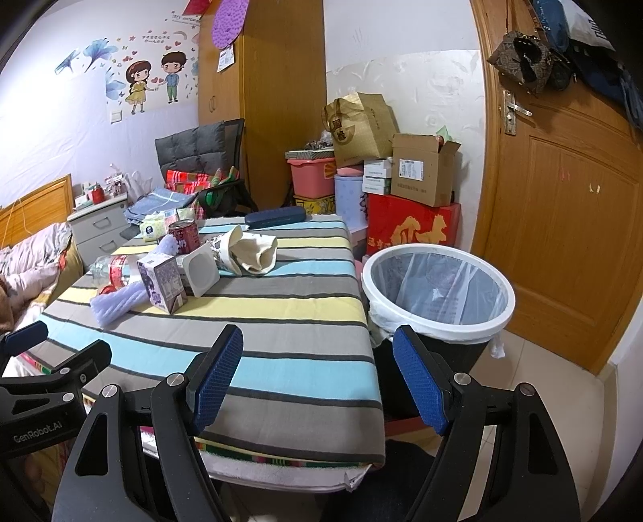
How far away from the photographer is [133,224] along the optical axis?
82.0 cm

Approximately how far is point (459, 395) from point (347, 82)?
145.5 centimetres

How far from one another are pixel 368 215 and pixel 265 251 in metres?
0.815

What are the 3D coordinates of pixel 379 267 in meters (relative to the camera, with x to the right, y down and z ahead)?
(0.104, 0.001, 0.395)

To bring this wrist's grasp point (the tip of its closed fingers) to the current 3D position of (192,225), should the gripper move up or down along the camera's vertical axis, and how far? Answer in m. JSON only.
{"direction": "up", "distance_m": 0.102}

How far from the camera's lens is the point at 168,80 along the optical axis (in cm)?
115.7

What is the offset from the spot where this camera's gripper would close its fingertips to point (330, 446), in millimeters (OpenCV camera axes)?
(10, 91, 13)

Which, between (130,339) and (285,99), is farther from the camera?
(285,99)

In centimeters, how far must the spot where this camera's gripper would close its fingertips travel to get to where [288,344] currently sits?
11.8

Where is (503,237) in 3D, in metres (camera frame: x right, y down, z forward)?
(0.734, -0.116, 0.757)

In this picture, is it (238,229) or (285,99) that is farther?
(285,99)

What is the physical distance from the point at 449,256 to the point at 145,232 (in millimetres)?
679

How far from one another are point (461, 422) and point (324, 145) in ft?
4.278

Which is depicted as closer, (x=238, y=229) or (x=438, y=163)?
(x=238, y=229)

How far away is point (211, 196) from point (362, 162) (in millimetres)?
646

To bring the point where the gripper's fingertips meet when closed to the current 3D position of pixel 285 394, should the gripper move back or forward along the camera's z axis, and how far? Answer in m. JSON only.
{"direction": "forward", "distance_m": 0.054}

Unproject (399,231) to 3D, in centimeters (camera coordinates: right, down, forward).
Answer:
(35.4, -15.1, 99.9)

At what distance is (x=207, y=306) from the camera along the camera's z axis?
0.961ft

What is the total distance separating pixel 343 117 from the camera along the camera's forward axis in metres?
0.901

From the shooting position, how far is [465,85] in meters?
0.648

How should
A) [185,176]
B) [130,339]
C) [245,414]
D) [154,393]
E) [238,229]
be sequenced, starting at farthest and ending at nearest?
1. [185,176]
2. [238,229]
3. [130,339]
4. [245,414]
5. [154,393]

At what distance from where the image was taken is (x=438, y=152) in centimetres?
71.6

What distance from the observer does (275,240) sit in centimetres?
37.1

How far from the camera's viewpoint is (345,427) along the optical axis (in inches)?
6.12

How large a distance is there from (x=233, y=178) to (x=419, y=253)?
0.783 meters

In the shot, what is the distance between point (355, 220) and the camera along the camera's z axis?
1156mm

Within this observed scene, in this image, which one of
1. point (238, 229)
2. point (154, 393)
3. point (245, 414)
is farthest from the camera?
point (238, 229)
